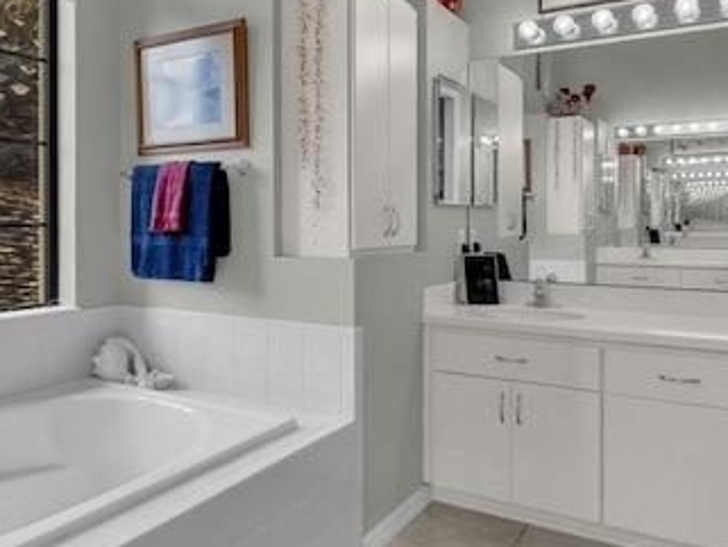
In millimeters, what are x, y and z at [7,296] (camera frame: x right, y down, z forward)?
(-1465, 91, 2563)

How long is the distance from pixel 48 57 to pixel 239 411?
5.43 ft

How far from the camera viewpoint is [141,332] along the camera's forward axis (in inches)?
108

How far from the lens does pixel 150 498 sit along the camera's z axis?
5.26ft

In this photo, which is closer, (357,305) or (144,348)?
(357,305)

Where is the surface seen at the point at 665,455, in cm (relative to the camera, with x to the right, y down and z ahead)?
(103, 62, 236)

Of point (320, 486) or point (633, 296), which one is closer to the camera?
point (320, 486)

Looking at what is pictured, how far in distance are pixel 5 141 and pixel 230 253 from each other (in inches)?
40.0

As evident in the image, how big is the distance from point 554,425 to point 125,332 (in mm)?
1806

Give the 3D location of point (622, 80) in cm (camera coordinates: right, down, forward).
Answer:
(110, -84, 283)

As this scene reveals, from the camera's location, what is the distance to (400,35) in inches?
100

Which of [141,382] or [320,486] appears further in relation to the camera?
[141,382]

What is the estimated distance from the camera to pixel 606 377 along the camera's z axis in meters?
2.43

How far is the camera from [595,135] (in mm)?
2887

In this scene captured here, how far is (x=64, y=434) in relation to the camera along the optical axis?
7.65 feet

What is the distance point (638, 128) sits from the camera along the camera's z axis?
2.80 m

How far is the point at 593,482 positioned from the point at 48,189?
243 cm

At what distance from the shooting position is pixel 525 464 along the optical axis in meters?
2.59

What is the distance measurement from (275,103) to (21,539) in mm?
1611

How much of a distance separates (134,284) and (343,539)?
136cm

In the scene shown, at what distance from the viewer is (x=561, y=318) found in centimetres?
280
